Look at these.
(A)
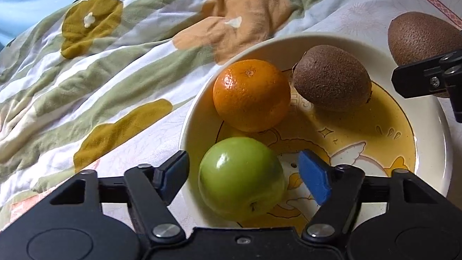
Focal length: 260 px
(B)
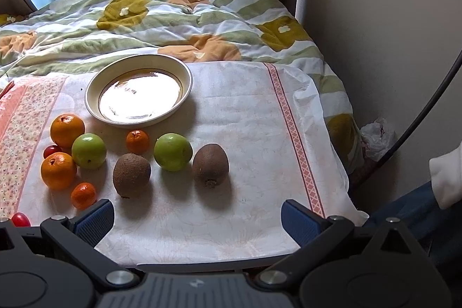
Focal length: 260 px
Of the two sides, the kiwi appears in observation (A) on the right.
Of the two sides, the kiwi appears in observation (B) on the left.
